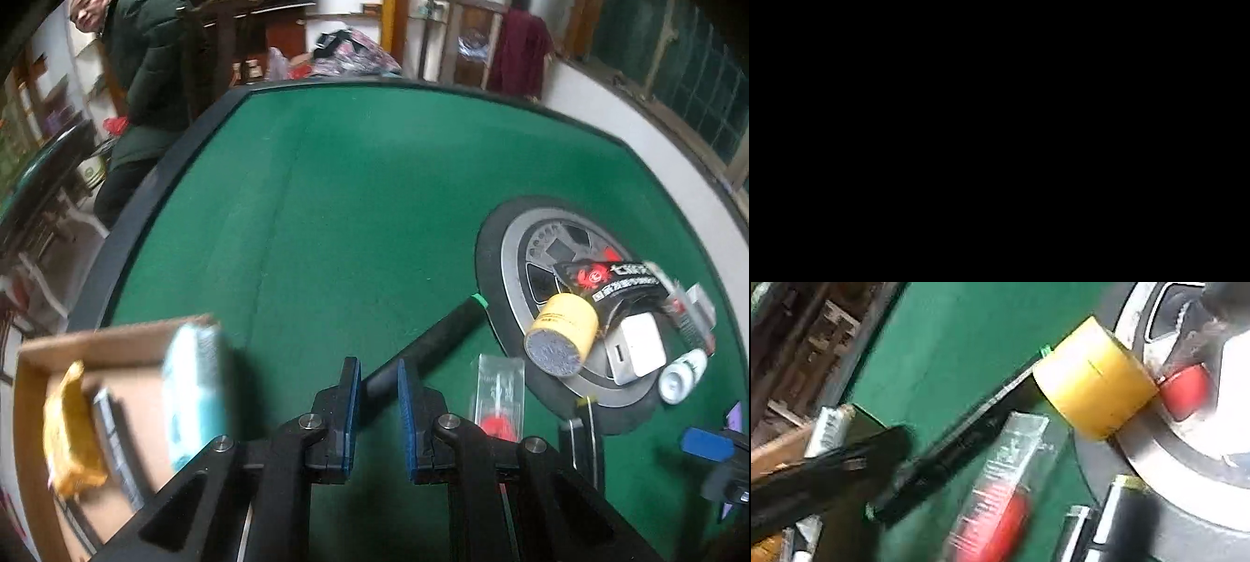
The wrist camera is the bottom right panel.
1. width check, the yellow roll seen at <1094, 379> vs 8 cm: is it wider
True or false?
False
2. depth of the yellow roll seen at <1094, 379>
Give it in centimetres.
19.9 cm.
